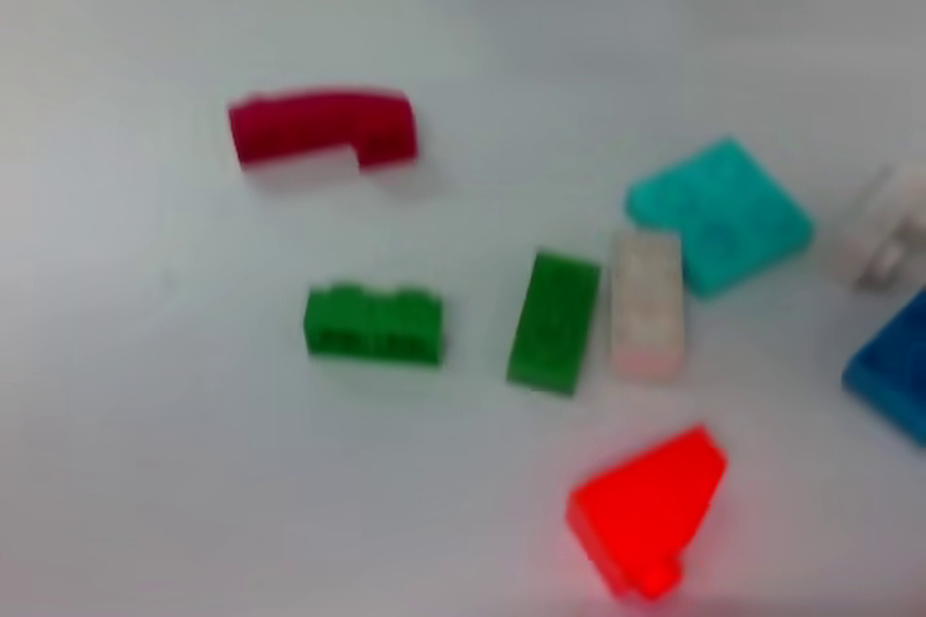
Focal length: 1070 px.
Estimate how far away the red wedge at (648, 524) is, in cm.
21.2
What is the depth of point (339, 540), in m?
0.228
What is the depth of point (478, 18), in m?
0.311
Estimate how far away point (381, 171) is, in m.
0.282
